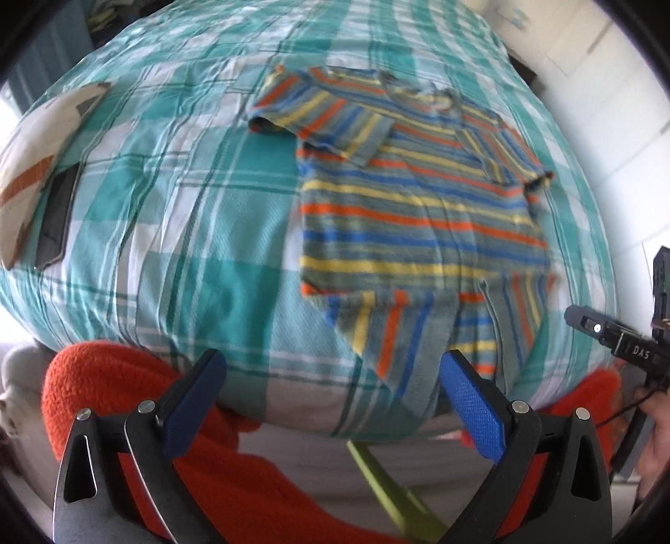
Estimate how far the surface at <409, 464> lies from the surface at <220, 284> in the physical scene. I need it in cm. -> 93.0 centimeters
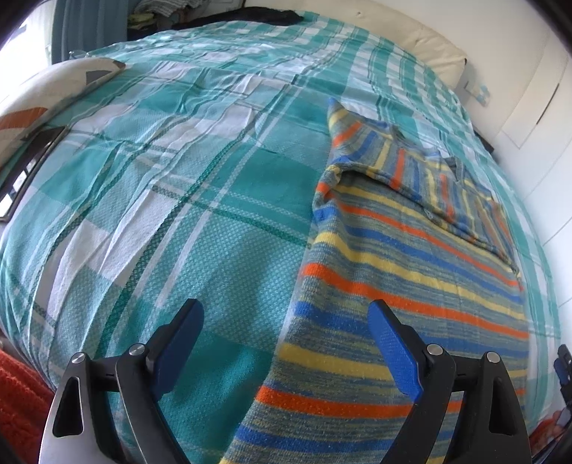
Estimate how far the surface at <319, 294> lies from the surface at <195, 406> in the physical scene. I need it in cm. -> 9.8 centimeters
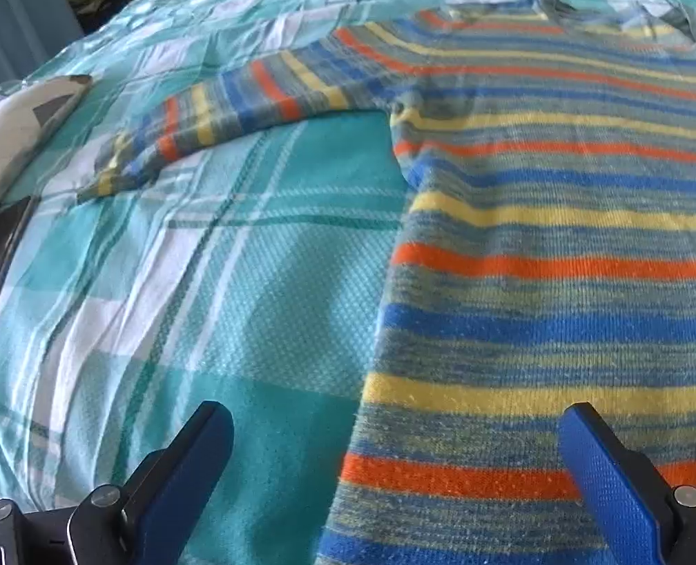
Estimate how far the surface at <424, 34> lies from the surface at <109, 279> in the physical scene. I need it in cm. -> 27.8 centimeters
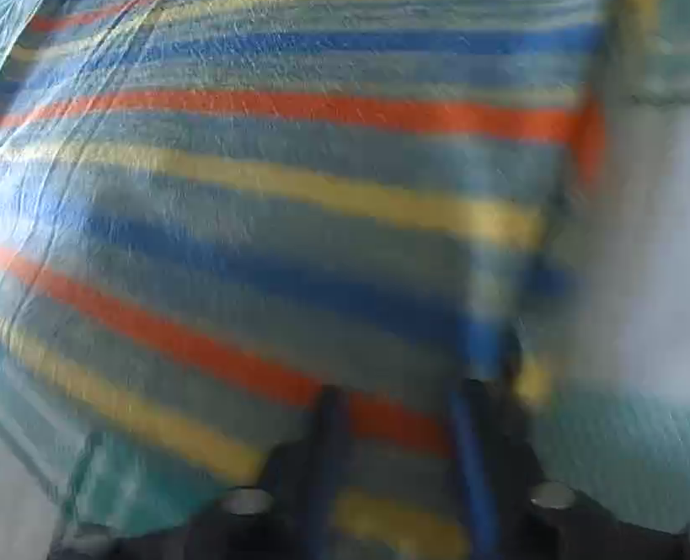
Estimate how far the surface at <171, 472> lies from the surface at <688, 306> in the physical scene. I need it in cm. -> 13.5 centimeters
